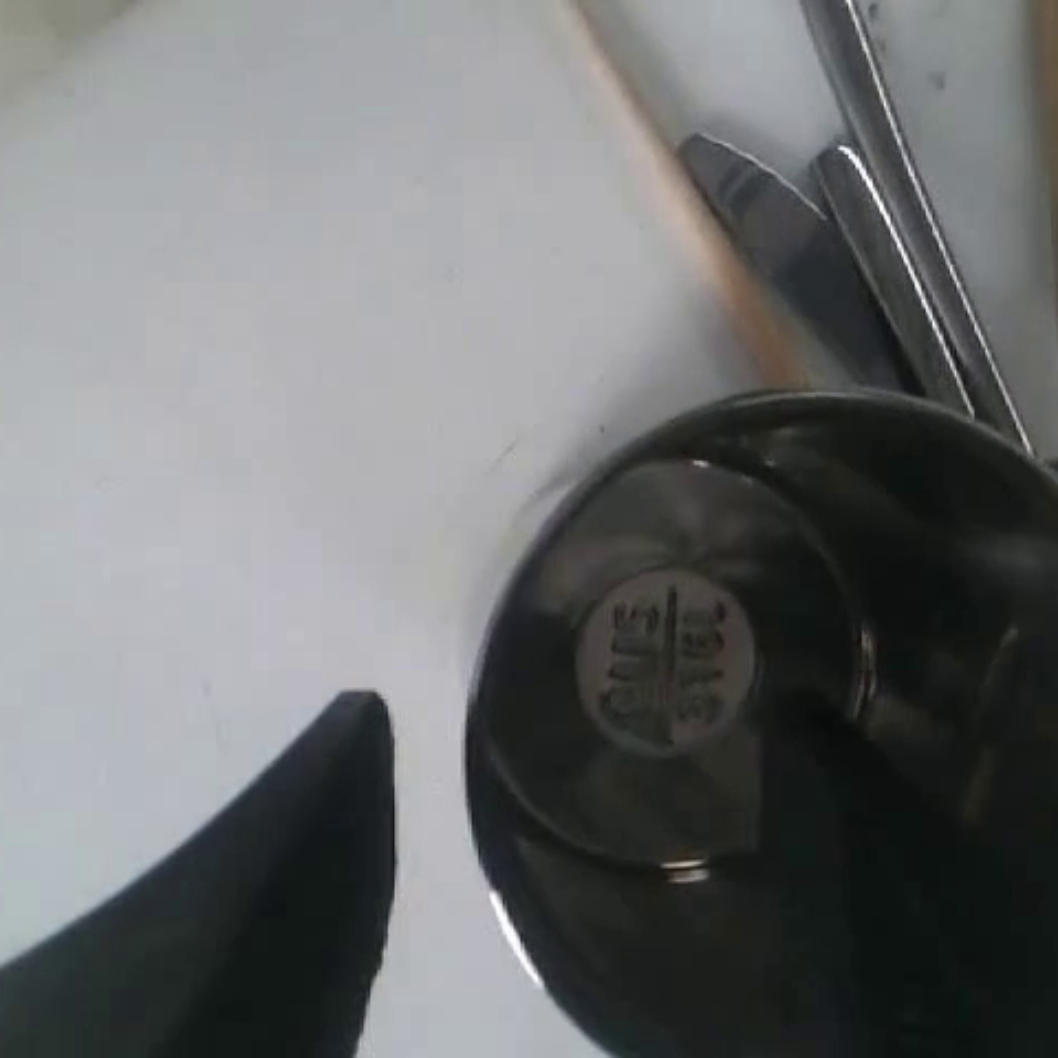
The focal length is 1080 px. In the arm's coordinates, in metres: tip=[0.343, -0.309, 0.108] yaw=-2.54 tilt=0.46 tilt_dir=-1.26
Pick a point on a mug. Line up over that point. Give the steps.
Mug: at (666, 660)
Going straight down, the gripper lands at: (514, 691)
Offset right in the picture: about 0.028 m
Offset up in the picture: about 0.005 m
Picture right, in the arm's axes = (cos(yaw), sin(yaw)) = (cos(-2.54), sin(-2.54)) = (-0.824, -0.566)
Picture up, in the arm's axes = (-sin(yaw), cos(yaw)) = (0.566, -0.824)
Move = offset right * picture right + offset up * picture up = 0.028 * (-0.824, -0.566) + 0.005 * (0.566, -0.824) = (-0.020, -0.020) m
Target = tip + move = (0.343, -0.309) + (-0.020, -0.020) = (0.323, -0.329) m
Length of the move = sqrt((-0.020)^2 + (-0.020)^2) = 0.028 m
Already lined up (within 0.02 m)? 0.028 >= 0.02, so no
